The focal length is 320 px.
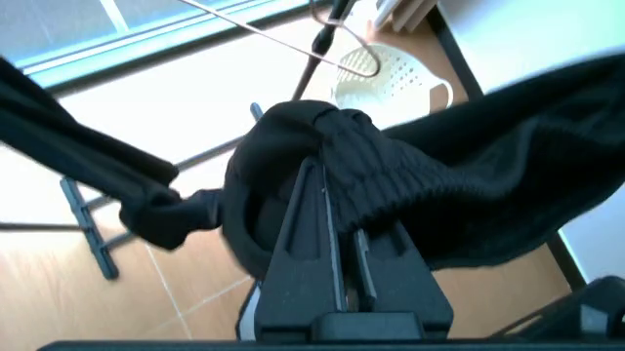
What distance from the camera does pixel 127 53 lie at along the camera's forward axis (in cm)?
122.0

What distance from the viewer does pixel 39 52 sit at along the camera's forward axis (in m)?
1.13

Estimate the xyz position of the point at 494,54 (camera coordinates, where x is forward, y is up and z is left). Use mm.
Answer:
(1484, 585, -878)

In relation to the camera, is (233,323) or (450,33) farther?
(450,33)

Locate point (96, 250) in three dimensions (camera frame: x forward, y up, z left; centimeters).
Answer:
(116.6, -26.8, 78.3)

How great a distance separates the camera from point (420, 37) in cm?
167.8

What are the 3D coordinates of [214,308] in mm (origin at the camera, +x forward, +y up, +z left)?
(1217, -503, 361)

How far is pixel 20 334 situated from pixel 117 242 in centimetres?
40.8

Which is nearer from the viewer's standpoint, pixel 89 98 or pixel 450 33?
pixel 89 98

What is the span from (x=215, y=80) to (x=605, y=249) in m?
1.89

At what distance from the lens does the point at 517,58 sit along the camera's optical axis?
1.40 m

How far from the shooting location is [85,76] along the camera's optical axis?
3.872 ft

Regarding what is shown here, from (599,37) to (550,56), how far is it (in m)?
0.16

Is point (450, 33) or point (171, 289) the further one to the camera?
point (450, 33)

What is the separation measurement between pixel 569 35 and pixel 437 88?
0.54 metres

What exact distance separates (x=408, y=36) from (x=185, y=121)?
120.3cm

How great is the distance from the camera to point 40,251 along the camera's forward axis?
3.674 feet

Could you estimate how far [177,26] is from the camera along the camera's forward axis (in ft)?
4.12

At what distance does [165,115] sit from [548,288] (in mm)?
1980

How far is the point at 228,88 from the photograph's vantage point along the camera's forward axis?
1.32m

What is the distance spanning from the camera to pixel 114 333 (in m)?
1.13
